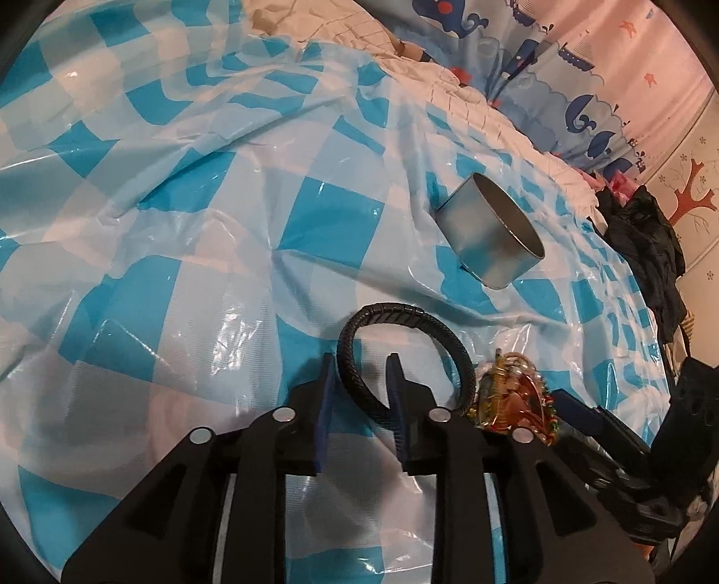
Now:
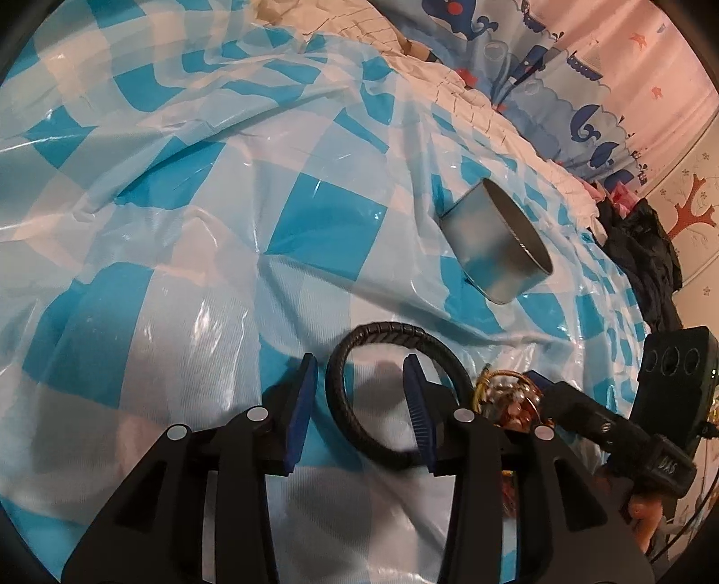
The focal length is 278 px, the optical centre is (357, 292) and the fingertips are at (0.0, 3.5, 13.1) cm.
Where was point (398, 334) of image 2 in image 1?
[400, 314]
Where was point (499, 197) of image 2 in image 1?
[489, 191]
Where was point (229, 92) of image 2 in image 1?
[237, 106]
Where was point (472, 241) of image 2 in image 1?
[466, 231]
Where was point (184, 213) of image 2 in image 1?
[204, 215]
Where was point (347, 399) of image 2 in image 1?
[357, 369]
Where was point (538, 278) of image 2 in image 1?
[530, 264]
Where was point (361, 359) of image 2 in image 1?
[368, 334]
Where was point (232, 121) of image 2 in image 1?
[242, 132]
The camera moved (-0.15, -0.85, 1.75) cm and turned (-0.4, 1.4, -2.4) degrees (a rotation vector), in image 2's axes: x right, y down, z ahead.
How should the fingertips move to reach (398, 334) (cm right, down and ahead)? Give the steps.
Same point in image 1: (400, 314)
Lens distortion: small
Corrected for the turn = (400, 314) rotated by (0.4, -1.4, 2.4) degrees = (392, 314)
Disparity in y = 314 - 334 = -20 px
Pixels from centre = 314 - 292 = 22 px
Depth = (focal length · move down - pixels from centre · move ahead) / disparity = (278 · (-0.85) - 22 · 1.75) / (-20) = (-236.3 - 38.5) / (-20) = -274.8 / (-20) = 13.7 cm
Right of the camera = (x - centre x) · depth / focal length = (398 - 357) · 13.7 / 278 = 2.0 cm
Down from the camera = (y - centre y) · depth / focal length = (334 - 292) · 13.7 / 278 = 2.1 cm
From the fingertips = (right, down, depth) - fingertips = (2.0, 2.1, 13.7) - (0.0, 3.5, 13.1) = (2.0, -1.4, 0.6) cm
If I closed now, would that point be between the fingertips? maybe
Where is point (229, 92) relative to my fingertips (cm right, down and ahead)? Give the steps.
Same point in image 1: (237, 106)
Lens distortion: too large to triangulate
Depth by eye ≈ 12.8 cm
Right of the camera ≈ -8.1 cm
Down from the camera ≈ -12.7 cm
From the fingertips = (right, down, depth) - fingertips = (-8.1, -12.7, 12.8) - (0.0, 3.5, 13.1) = (-8.1, -16.2, -0.3) cm
If I closed now, would that point be between the fingertips? no
